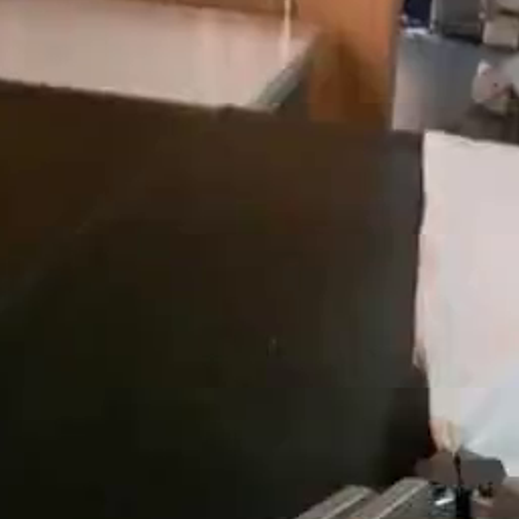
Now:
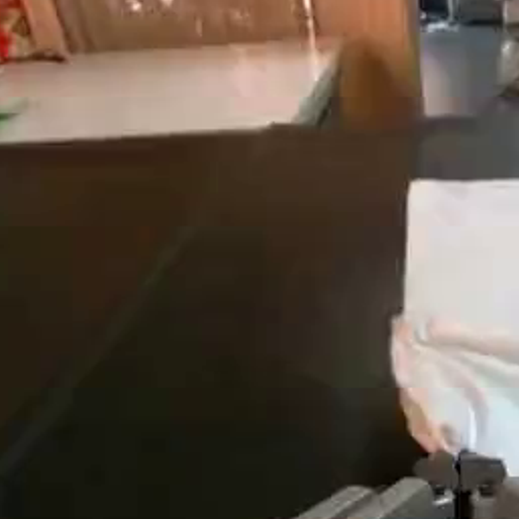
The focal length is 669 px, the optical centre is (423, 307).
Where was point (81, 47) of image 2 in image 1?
out of view
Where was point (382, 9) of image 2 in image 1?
[365, 3]
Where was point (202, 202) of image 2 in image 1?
[129, 180]
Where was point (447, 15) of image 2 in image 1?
[428, 22]
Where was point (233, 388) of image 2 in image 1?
[114, 427]
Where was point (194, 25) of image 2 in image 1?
out of view
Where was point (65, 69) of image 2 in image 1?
out of view
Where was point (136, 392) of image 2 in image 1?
out of view
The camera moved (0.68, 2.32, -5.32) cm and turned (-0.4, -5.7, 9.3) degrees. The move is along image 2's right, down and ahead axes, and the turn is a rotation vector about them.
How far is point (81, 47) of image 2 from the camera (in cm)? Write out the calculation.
Same point in image 1: out of view, so can't triangulate
Estimated depth ≈ 136.9 cm
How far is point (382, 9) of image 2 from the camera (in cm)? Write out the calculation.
Same point in image 1: (365, 3)
Lens distortion: small
Corrected for the turn = (365, 3) rotated by (0.4, 5.7, -9.3) degrees = (383, 8)
Shift in x = 383 - 382 = 1 px, too small to triangulate
Estimated depth ≈ 111.7 cm
